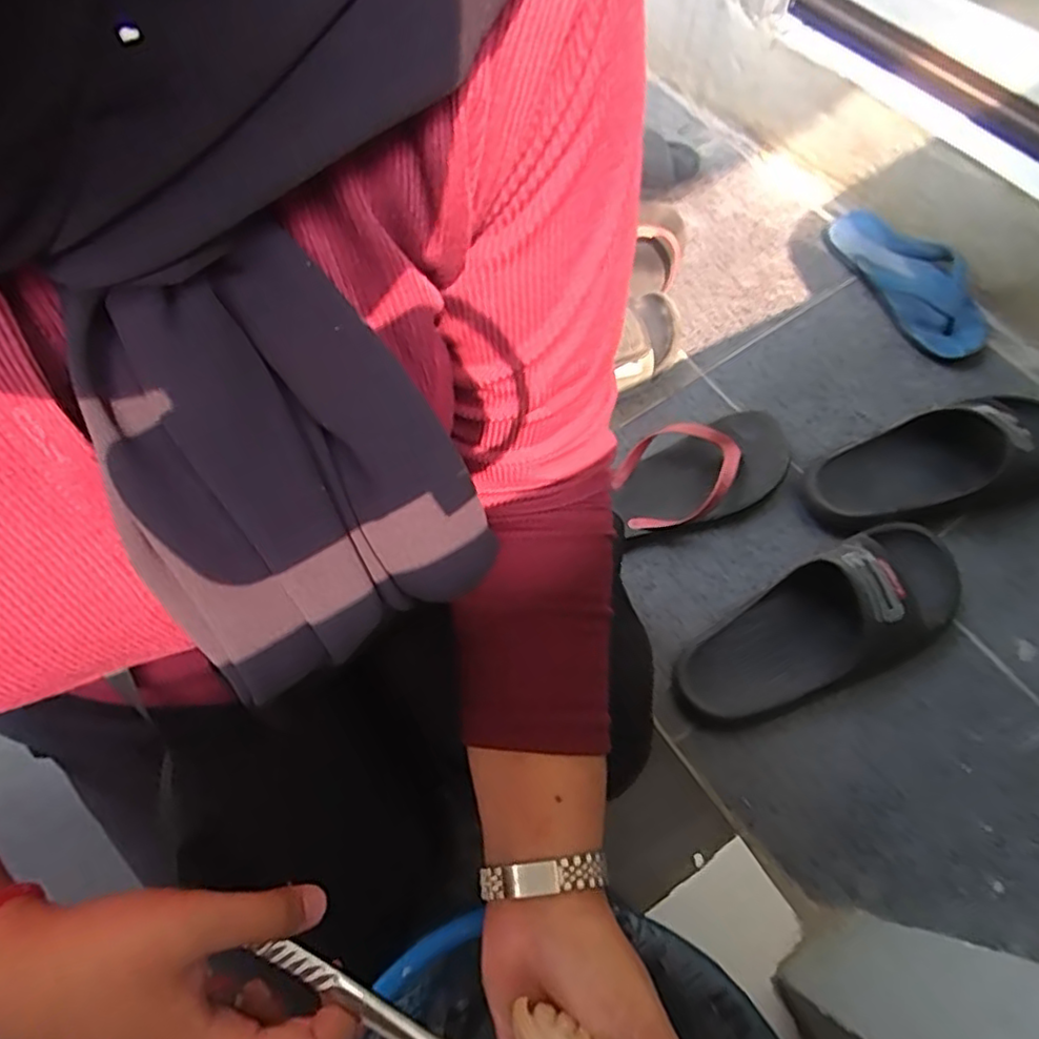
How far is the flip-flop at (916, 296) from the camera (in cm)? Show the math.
Edges: (850, 210), (974, 356)
True size: about 23.3 cm
Size in pixels = sqrt((974 - 850)^2 + (356 - 210)^2) = 192 px
Focal length: about 680 px
Distance from the camera = focal length * true size / size in pixels = 680 * 23.3 / 192 = 82.5 cm
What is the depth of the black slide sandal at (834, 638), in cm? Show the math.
Edges: (678, 704), (952, 556)
True size: about 28.5 cm
Size in pixels = sqrt((952 - 678)^2 + (704 - 556)^2) = 311 px
Distance from the camera = focal length * true size / size in pixels = 680 * 28.5 / 311 = 62.3 cm
